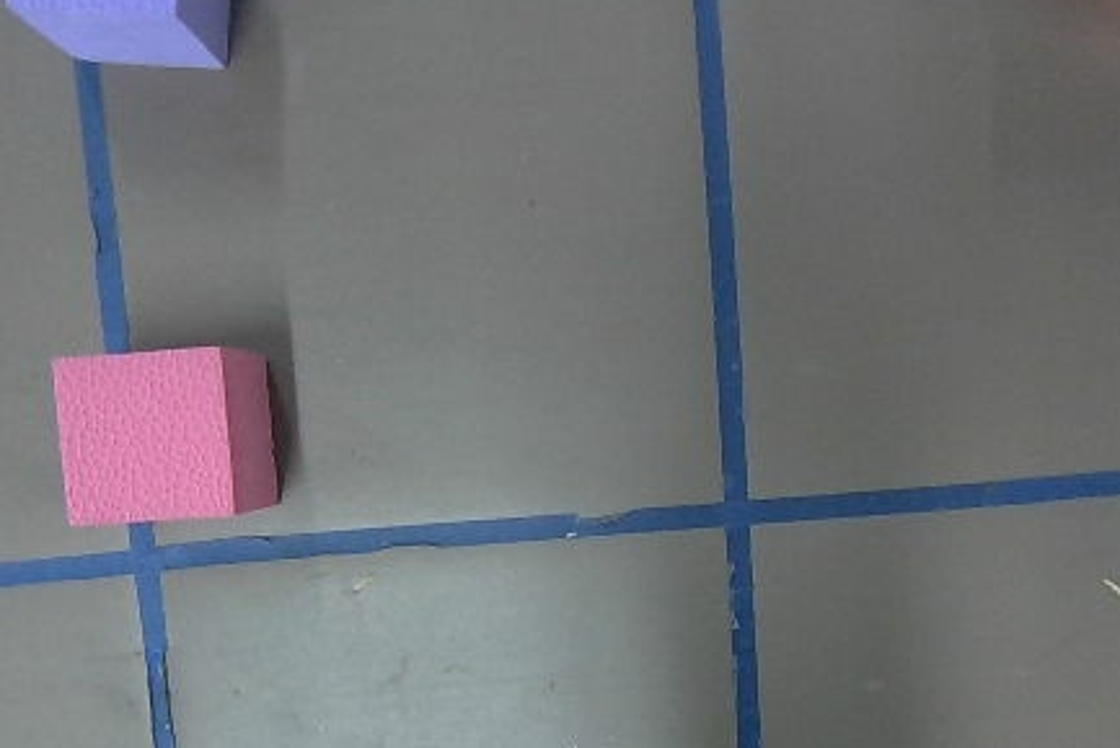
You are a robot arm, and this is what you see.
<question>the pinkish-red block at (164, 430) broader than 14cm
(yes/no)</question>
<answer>no</answer>
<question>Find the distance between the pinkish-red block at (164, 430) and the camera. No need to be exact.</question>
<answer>approx. 43cm</answer>
